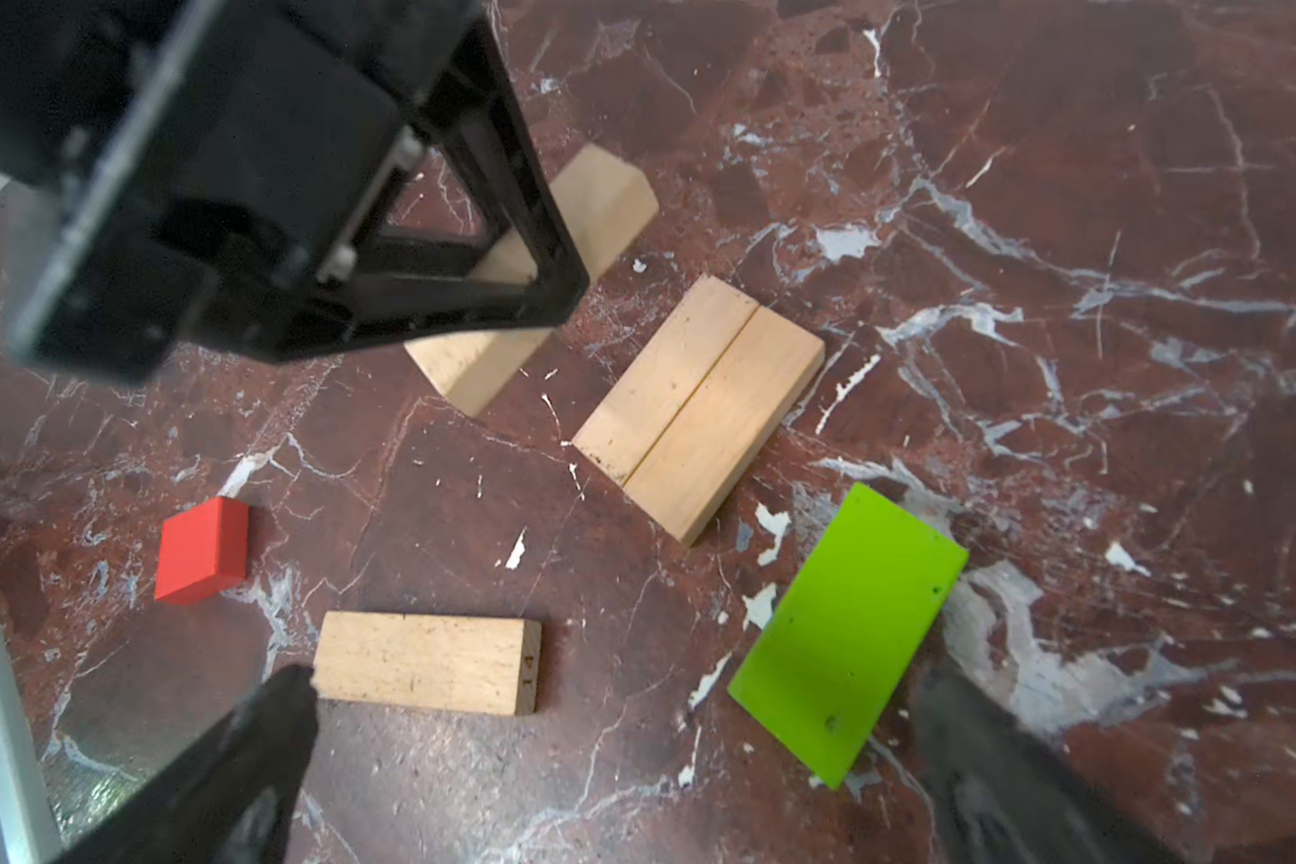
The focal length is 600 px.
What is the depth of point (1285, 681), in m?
0.14
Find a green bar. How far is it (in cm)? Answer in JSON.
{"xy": [823, 667], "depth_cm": 14.4}
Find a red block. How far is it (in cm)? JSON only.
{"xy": [199, 563], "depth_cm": 23.2}
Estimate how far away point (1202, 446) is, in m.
0.16
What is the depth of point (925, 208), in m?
0.22
